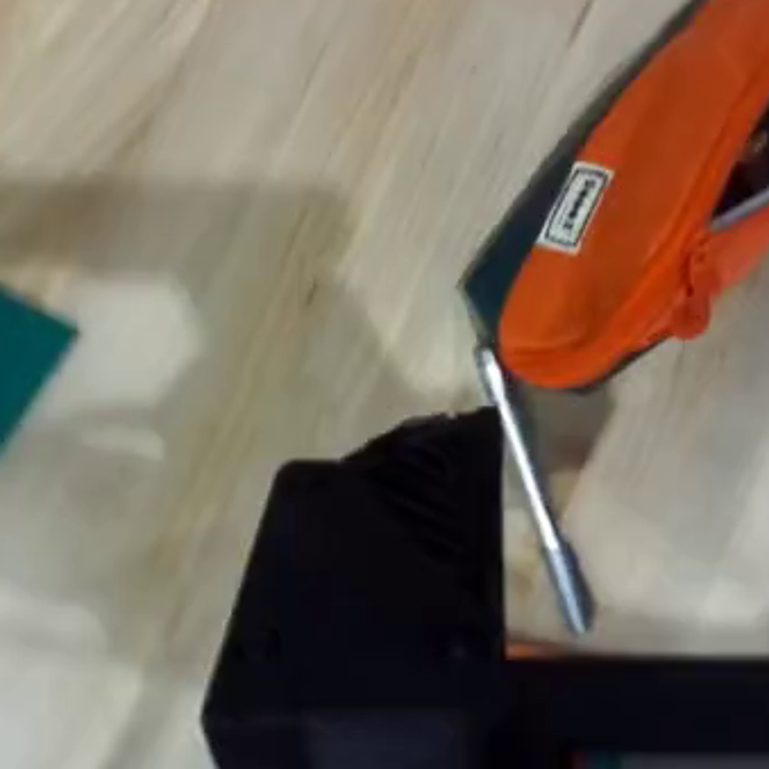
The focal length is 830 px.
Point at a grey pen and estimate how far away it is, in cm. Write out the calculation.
Pixel: (575, 597)
Edge pixels: (487, 347), (587, 632)
Span in the image = √((587 − 487)² + (632 − 347)²) = 302 px
Real span ≈ 14.0 cm
Depth = focal length × real span / span in the image = 830 × 14.0 / 302 = 38.5 cm
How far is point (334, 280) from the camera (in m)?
0.343
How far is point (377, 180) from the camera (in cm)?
34.6
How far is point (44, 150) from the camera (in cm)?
30.6
